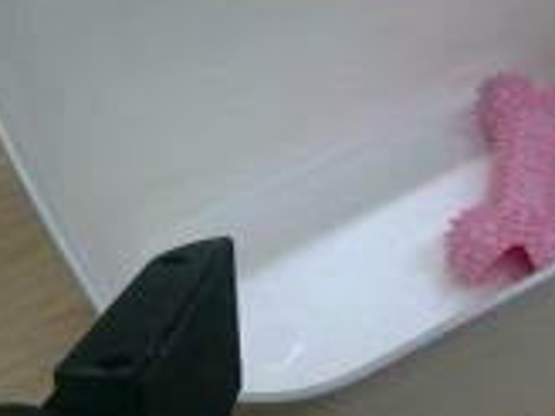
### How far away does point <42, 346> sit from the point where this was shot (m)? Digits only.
0.308

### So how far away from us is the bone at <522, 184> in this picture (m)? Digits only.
0.299

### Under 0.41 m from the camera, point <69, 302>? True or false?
True.

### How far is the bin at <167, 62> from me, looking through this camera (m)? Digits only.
0.287

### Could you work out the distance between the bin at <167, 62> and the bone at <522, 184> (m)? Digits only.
0.150

